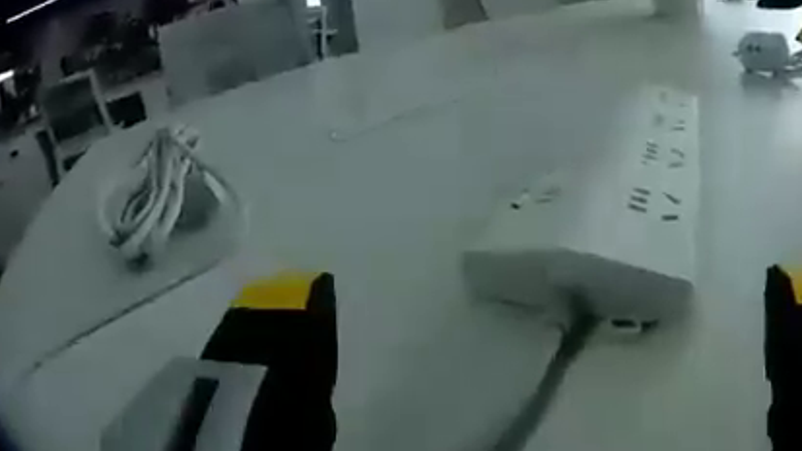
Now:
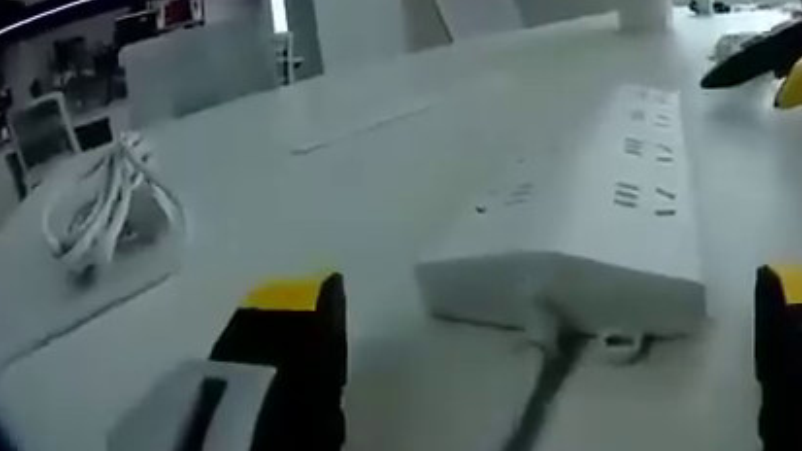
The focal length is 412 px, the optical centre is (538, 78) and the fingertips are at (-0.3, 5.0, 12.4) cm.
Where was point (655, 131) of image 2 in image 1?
[672, 135]
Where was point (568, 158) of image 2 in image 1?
[591, 160]
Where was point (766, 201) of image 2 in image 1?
[773, 208]
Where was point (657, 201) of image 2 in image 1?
[664, 206]
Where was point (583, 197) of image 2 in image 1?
[601, 200]
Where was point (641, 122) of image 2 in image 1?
[660, 127]
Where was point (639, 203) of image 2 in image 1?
[649, 207]
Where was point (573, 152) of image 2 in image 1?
[597, 154]
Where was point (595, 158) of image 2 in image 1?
[614, 162]
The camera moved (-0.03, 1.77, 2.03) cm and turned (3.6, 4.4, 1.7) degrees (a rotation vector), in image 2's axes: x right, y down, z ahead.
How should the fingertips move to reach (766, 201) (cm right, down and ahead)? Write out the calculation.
Match in image 1: (773, 208)
Lens distortion: too large to triangulate
Estimated depth ≈ 16.9 cm
Right of the camera ≈ 10.9 cm
Down from the camera ≈ 5.9 cm
From the fingertips = (right, down, depth) - fingertips = (10.9, 5.9, 16.9) - (-0.3, 5.0, 12.4) = (11.2, 0.9, 4.5) cm
If I closed now, would that point be between the fingertips? no
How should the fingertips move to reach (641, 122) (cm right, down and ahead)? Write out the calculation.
Match in image 1: (660, 127)
Lens distortion: small
Corrected for the turn = (660, 127) rotated by (-3.6, -4.4, -1.7) degrees = (629, 149)
Parallax in y = 149 - 122 = 27 px
Pixels from centre = 149 - 78 = 71 px
Depth = (focal length × move down - pixels from centre × move ahead) / parallax = (412 × 1.77 - 71 × 2.03) / 27 = (729.24 - 144.13) / 27 = 585.11 / 27 = 21.7 cm
Right of the camera ≈ 5.6 cm
Down from the camera ≈ 2.4 cm
From the fingertips = (right, down, depth) - fingertips = (5.6, 2.4, 21.7) - (-0.3, 5.0, 12.4) = (5.9, -2.6, 9.3) cm
If I closed now, would that point be between the fingertips? no
